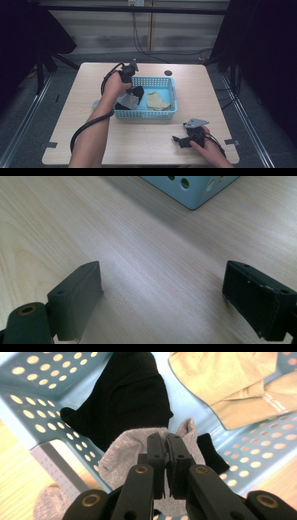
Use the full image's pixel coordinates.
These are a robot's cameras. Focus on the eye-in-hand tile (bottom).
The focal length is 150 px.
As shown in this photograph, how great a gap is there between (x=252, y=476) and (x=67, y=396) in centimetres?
22.6

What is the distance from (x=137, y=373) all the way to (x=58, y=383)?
9.1cm

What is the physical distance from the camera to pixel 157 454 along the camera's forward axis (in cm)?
8.2

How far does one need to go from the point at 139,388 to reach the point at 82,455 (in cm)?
10.1

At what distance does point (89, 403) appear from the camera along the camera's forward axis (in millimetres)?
176

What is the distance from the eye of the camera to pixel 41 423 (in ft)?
0.447

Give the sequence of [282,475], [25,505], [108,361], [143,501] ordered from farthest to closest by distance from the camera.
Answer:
[282,475] > [25,505] > [108,361] > [143,501]

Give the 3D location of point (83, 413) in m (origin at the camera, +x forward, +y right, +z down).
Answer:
(0.172, -0.074, -0.025)

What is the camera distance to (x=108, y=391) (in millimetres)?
180

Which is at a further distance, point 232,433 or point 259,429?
point 232,433

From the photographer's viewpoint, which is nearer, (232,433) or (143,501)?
(143,501)

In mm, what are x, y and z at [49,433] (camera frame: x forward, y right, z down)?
(138, -90, -2)

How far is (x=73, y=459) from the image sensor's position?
20.3 centimetres

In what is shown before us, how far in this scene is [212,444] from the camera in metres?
0.205

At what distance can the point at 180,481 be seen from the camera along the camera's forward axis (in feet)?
0.264

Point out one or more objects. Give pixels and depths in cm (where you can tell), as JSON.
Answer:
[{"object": "black sock", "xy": [123, 401], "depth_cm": 18.4}, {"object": "grey sock", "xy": [129, 457]}, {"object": "tan cloth", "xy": [227, 383], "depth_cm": 19.6}, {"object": "basket", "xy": [31, 397], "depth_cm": 14.7}]

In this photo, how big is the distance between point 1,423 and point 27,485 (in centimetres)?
8.6

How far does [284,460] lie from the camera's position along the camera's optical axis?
0.137 m
